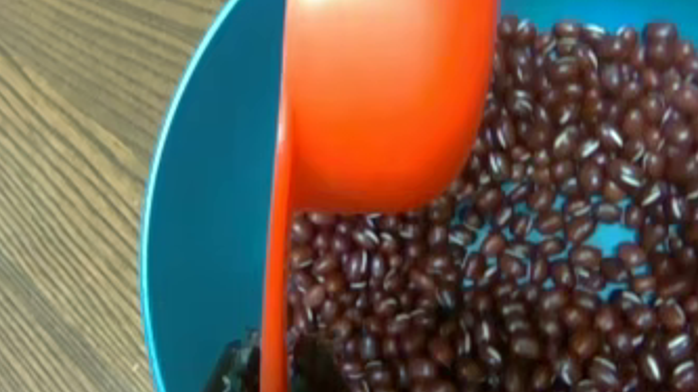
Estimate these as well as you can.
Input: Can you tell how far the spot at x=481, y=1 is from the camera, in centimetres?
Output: 9.8 cm
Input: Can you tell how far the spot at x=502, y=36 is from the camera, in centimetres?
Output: 18.9 cm
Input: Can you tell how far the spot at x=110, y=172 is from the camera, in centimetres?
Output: 28.8 cm
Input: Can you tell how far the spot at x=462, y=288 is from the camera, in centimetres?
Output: 17.9 cm
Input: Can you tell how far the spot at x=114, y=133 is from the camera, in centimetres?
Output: 29.0 cm
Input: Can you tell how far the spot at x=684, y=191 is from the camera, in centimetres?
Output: 17.0 cm
